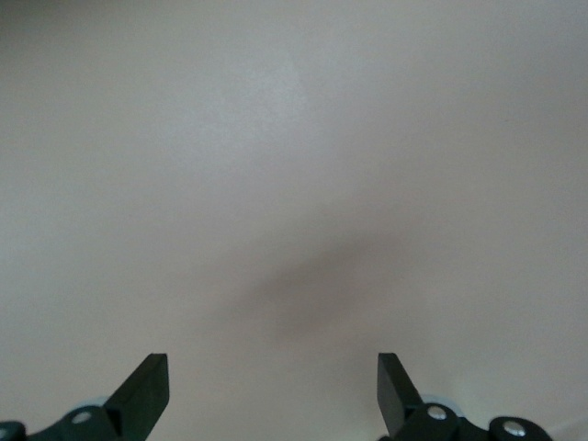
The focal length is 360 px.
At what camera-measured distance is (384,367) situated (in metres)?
0.137

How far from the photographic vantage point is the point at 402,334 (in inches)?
21.62

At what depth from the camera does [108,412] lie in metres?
0.113

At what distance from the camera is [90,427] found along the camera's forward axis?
97 millimetres

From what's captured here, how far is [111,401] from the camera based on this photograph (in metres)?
0.117

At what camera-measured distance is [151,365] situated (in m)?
0.139

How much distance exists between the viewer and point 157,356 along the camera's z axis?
0.144 metres
